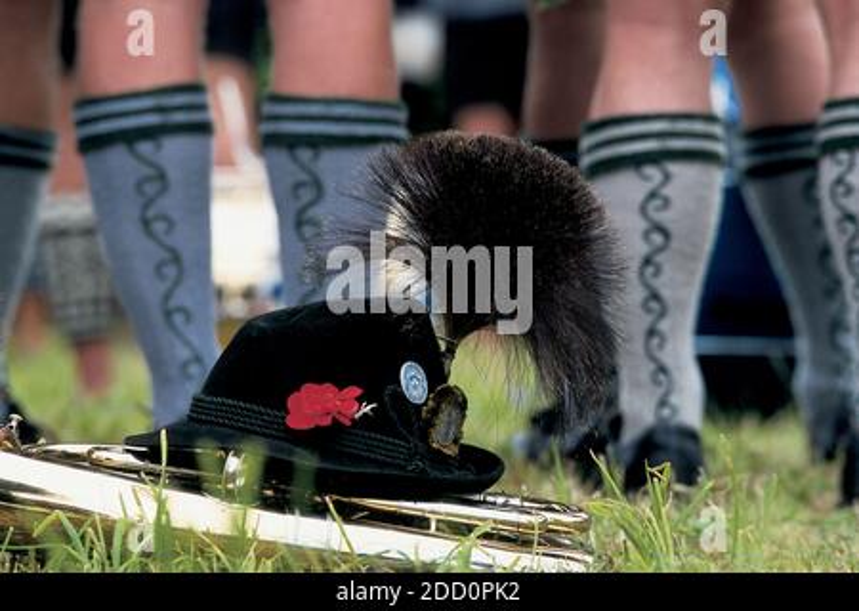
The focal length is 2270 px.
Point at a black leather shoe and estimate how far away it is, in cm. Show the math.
Location: (665, 451)
Edge pixels: (627, 468), (699, 445)
Span in pixels = √((699 − 627)² + (468 − 445)²) = 76 px
Physical span ≈ 7.1 cm
Distance = focal length × physical span / span in pixels = 2270 × 7.1 / 76 = 212.1 cm
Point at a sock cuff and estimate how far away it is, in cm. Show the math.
Location: (331, 121)
Edge pixels: (262, 119), (405, 123)
Span in pixels = √((405 − 262)² + (123 − 119)²) = 143 px
Physical span ≈ 13.2 cm
Distance = focal length × physical span / span in pixels = 2270 × 13.2 / 143 = 209.5 cm
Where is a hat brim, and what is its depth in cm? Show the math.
Location: (340, 470)
Edge pixels: (126, 440), (493, 482)
Span in pixels = √((493 − 126)² + (482 − 440)²) = 369 px
Physical span ≈ 27.3 cm
Distance = focal length × physical span / span in pixels = 2270 × 27.3 / 369 = 167.9 cm
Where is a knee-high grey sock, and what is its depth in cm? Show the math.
Location: (657, 252)
Edge pixels: (627, 459), (657, 115)
Span in pixels = √((657 − 627)² + (459 − 115)²) = 345 px
Physical span ≈ 32.5 cm
Distance = focal length × physical span / span in pixels = 2270 × 32.5 / 345 = 213.8 cm
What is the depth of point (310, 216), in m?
2.090
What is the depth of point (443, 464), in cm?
171.1
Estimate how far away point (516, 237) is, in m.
1.705
